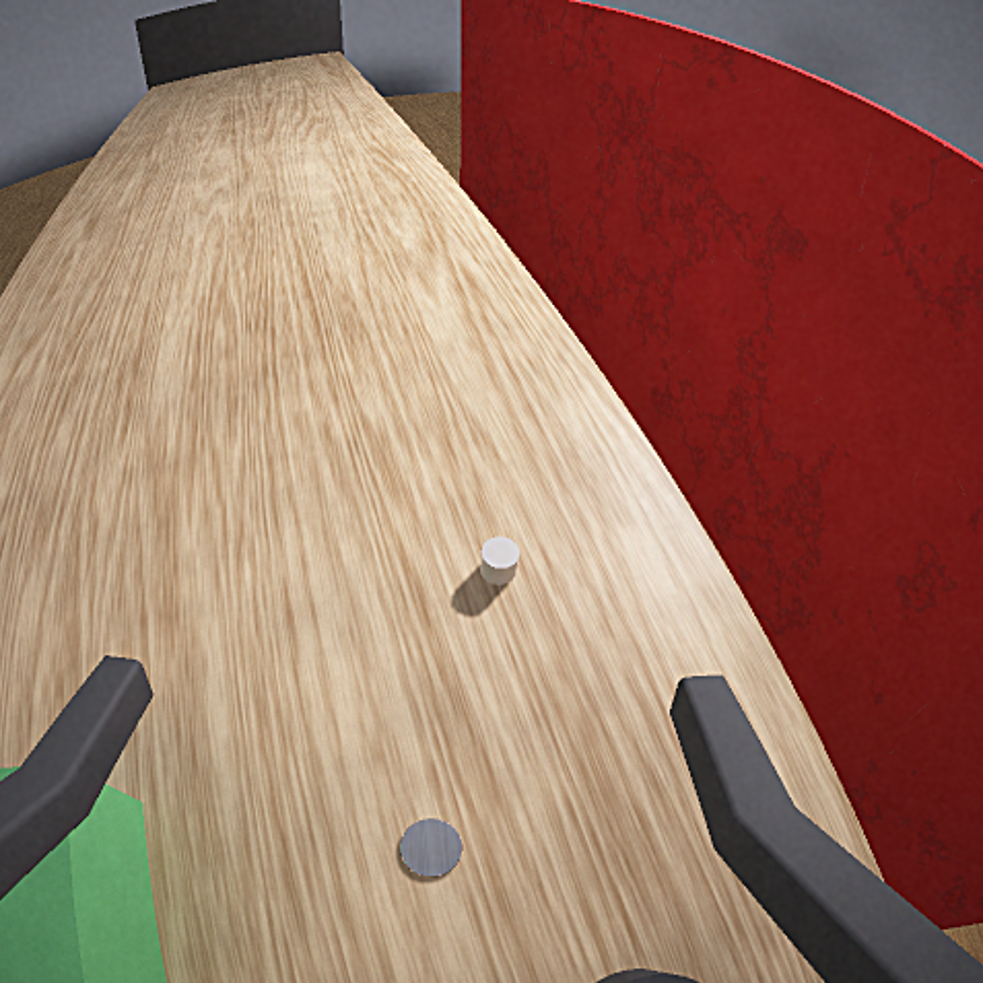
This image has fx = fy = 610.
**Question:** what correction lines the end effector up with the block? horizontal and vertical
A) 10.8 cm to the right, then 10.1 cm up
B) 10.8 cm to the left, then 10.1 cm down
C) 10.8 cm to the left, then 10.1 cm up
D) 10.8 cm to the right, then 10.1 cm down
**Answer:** B

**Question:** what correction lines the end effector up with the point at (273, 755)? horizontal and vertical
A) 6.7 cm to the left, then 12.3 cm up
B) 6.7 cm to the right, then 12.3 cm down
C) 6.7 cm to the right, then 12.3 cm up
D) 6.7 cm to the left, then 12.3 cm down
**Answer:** D

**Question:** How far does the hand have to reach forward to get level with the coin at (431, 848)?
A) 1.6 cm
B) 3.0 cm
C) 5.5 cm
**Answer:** C

